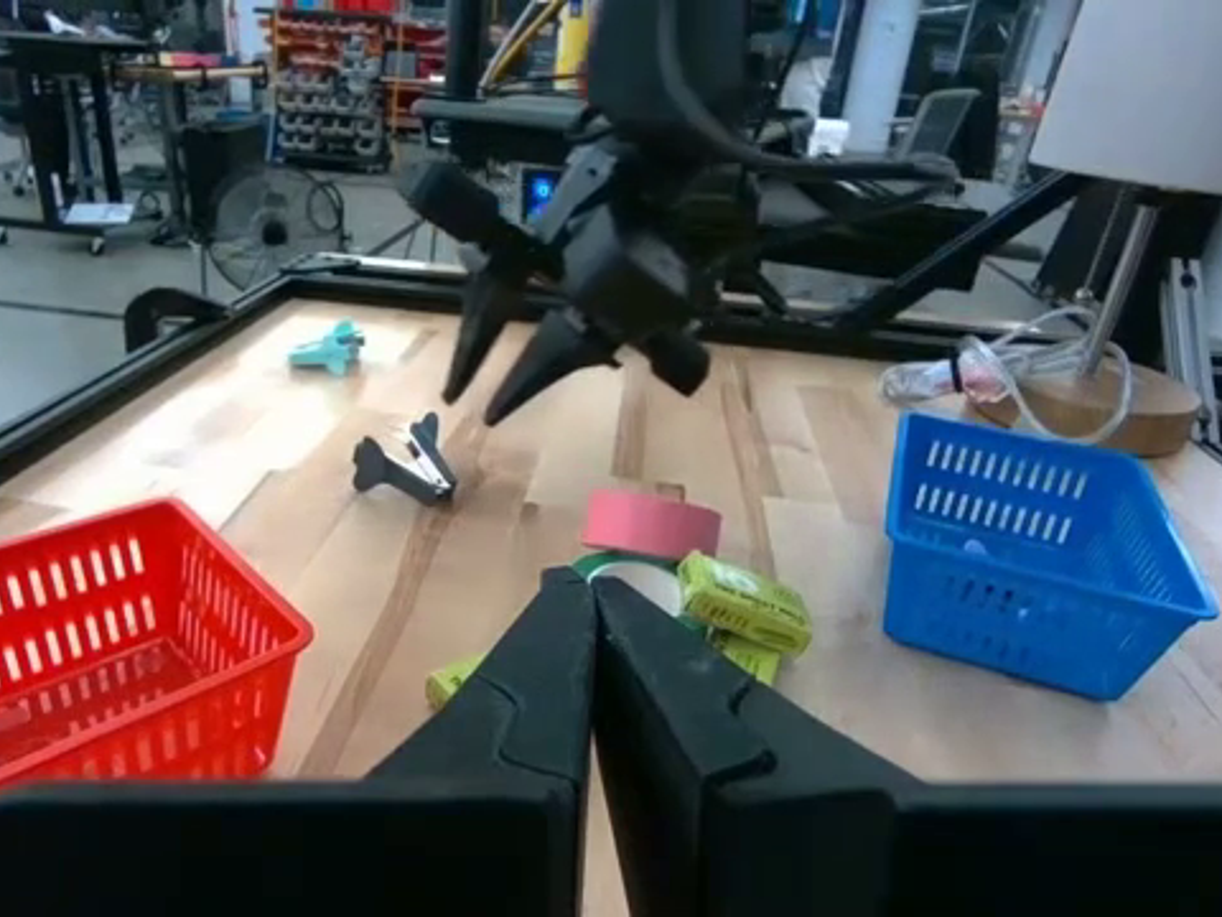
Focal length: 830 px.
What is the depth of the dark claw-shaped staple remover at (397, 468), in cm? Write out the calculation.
Real size ~ 4.9 cm
Edge pixels: (355, 481), (441, 456)
Size in pixels = sqrt((441 - 355)**2 + (481 - 456)**2) = 90 px
Depth = focal length * real size / size in pixels = 830 * 4.9 / 90 = 45.2 cm
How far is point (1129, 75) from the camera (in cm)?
49.8
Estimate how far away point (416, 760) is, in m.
0.06
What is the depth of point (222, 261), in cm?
322.3
